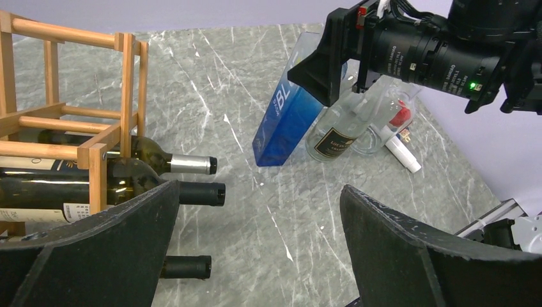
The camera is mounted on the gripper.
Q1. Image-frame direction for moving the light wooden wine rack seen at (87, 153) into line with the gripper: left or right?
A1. right

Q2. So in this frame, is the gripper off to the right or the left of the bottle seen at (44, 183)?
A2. right

